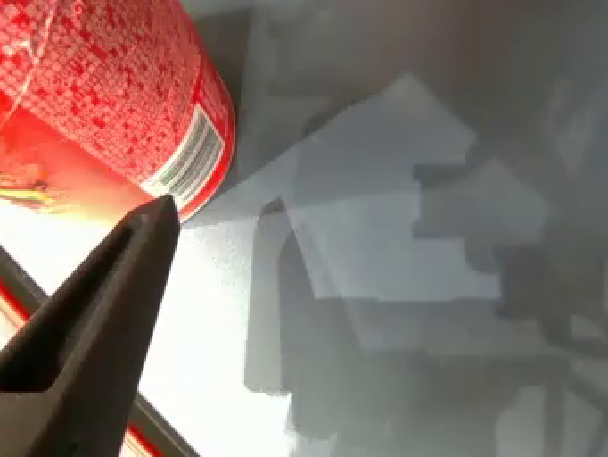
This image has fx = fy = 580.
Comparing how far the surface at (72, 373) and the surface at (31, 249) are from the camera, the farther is the surface at (31, 249).
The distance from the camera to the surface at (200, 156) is 16.5 cm.
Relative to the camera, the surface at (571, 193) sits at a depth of 19.7 cm.
